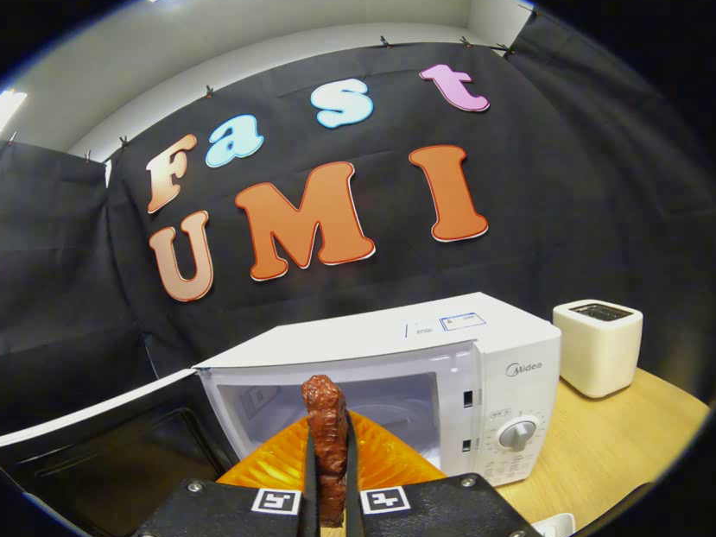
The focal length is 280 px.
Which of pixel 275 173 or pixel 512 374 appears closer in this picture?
pixel 512 374

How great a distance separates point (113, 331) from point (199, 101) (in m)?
1.14

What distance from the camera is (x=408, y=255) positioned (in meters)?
0.73

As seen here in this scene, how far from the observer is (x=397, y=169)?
0.73 m

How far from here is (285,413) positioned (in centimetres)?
45.7

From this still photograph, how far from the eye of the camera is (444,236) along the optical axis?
718 mm

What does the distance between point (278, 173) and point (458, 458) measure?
853 mm

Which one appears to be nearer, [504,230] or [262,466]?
[262,466]

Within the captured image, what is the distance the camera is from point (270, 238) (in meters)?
0.75

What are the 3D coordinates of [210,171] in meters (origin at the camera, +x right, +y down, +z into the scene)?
(-0.488, -0.391, 0.793)

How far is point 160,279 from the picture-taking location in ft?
2.77

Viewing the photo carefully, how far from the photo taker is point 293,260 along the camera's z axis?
0.75 m

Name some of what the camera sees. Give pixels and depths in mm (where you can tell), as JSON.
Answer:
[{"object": "white microwave", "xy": [462, 354], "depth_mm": 241}, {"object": "white toaster", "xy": [597, 346]}]

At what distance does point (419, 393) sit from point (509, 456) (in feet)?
0.94

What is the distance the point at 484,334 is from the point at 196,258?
2.786ft

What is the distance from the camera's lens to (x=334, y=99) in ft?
2.43

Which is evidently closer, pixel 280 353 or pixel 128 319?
pixel 280 353

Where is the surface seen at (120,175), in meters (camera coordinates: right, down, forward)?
(-1.092, -0.546, 0.869)
